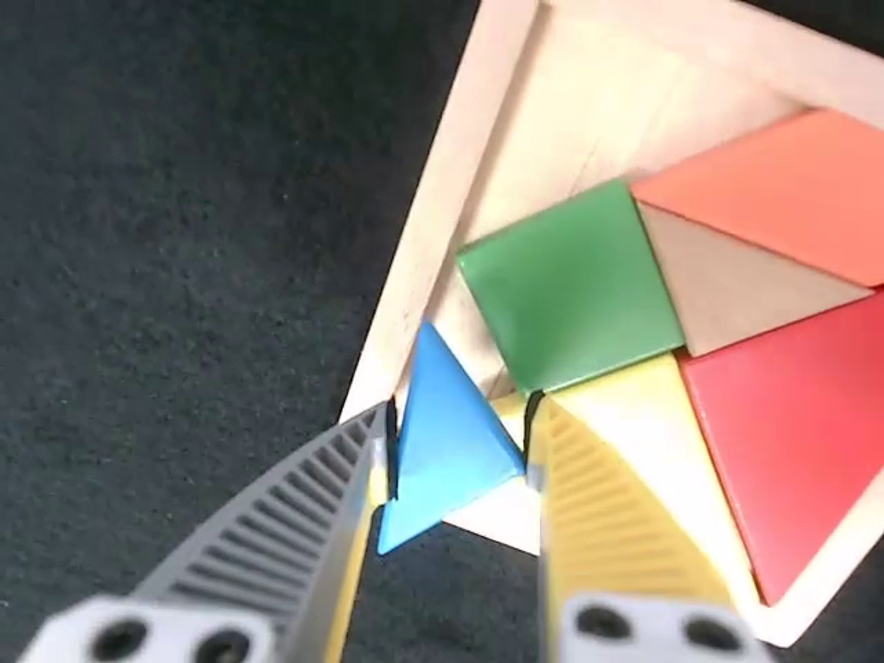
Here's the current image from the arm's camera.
Width across the green square @ (567, 283), please.
[A] 5.2 centimetres
[B] 11.6 centimetres
[C] 3.5 centimetres
[D] 7.7 centimetres
C

